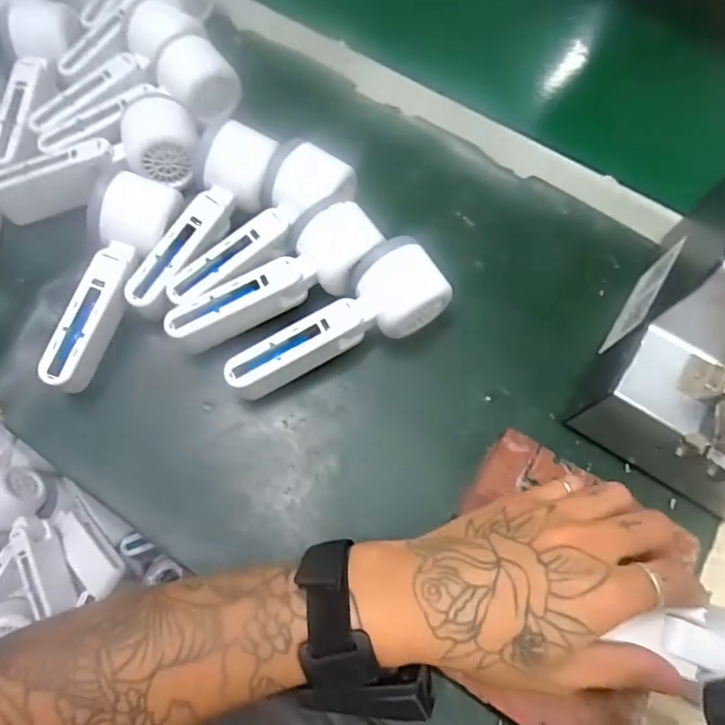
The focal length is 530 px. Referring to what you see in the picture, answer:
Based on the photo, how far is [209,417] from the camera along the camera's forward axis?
0.382 metres

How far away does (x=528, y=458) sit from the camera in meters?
0.336

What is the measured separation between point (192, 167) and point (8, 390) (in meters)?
0.213

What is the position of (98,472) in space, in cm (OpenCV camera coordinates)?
(-18.1, 7.5, 35.9)

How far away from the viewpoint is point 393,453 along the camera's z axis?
37.4 centimetres

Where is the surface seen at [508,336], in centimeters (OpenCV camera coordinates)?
(11.1, -2.0, 41.0)

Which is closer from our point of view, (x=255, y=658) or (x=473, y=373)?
(x=255, y=658)

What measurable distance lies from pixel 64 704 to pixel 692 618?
31.4 centimetres

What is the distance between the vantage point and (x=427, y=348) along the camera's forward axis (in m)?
0.398

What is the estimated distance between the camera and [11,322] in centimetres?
39.9

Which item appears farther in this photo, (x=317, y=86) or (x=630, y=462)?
(x=317, y=86)

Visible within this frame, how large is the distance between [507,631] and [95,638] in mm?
195

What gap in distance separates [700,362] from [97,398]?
0.394 metres

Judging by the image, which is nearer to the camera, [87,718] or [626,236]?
[87,718]

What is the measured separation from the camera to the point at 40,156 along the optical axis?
0.401 m

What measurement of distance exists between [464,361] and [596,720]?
22.7 centimetres

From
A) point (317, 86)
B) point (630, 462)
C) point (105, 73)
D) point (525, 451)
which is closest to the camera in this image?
point (525, 451)

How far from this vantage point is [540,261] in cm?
42.7

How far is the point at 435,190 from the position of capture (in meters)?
0.438

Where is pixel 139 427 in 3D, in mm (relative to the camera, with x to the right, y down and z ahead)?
(-160, 47, 377)

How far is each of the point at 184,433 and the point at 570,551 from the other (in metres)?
0.260

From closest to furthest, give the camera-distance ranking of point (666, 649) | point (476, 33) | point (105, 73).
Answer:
point (666, 649), point (105, 73), point (476, 33)

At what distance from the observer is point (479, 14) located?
59.9cm
